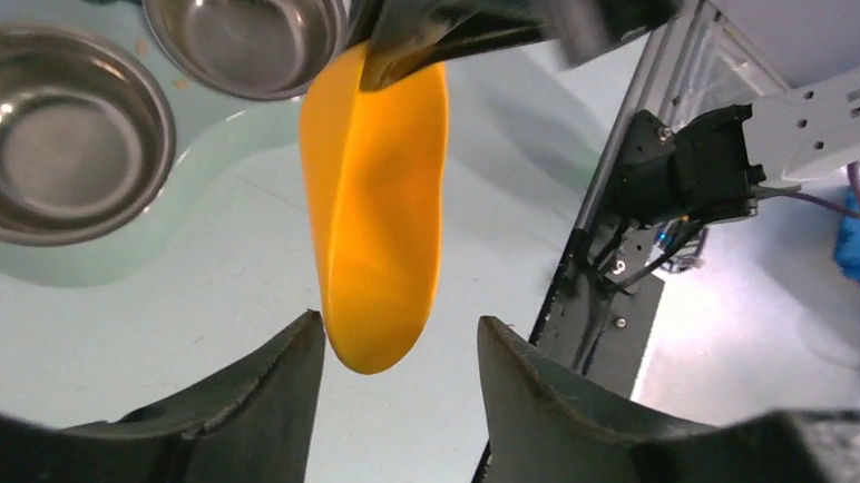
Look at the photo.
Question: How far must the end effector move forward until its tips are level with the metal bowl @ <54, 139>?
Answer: Around 17.9 centimetres

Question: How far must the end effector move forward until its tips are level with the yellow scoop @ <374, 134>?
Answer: Around 7.4 centimetres

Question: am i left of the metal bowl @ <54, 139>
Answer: No

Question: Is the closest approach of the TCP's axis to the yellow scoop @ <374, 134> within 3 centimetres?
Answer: Yes

